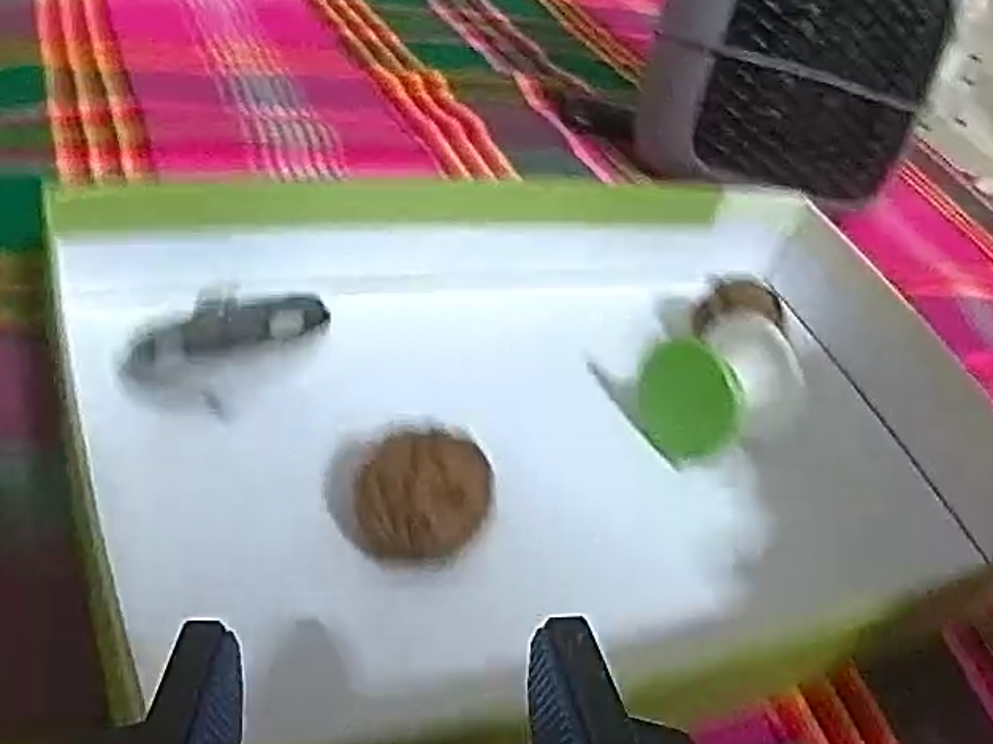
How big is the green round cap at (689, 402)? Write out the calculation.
Physical size ≈ 3.1 cm
Edge pixels: (689, 339), (689, 461)
Size in the image = 461 - 339 = 122 px
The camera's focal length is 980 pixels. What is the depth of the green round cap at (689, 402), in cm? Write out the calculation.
Depth = focal length · physical size / size in the image = 980 · 3.1 / 122 = 24.9 cm
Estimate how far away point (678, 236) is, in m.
0.29
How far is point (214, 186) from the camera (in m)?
0.23
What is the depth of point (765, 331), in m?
0.24
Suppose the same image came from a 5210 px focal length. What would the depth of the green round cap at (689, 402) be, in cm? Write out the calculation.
Depth = focal length · physical size / size in the image = 5210 · 3.1 / 122 = 132.4 cm
